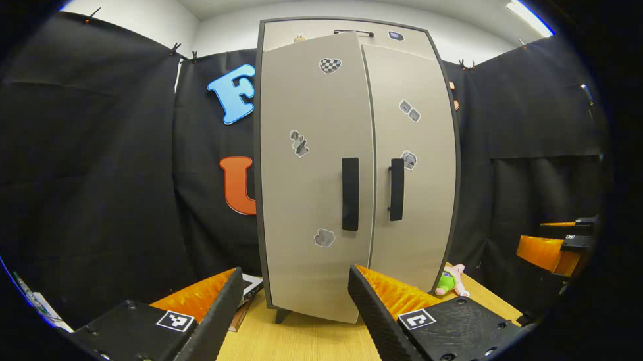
Let me check the distance from pixel (447, 53) to pixel (331, 110). (Unit: centimetres)
Answer: 121.4
Let me check the distance from pixel (297, 258) to pixel (422, 176). (Unit: centimetres)
Answer: 34.4
Let me check the distance from pixel (423, 106) to pixel (166, 110). (Unit: centimetres)
Answer: 102.9
How far is pixel (447, 53) from where the picture was taken, in centimetres?
Answer: 91.3
Is pixel (166, 110) further back in the scene than pixel (345, 211)? Return a boolean.
Answer: true
Give me the depth of pixel (423, 106). (Unit: centimetres)
Answer: 41.0
Pixel (331, 110) is how far from the camera, in centimetres?
Answer: 39.6
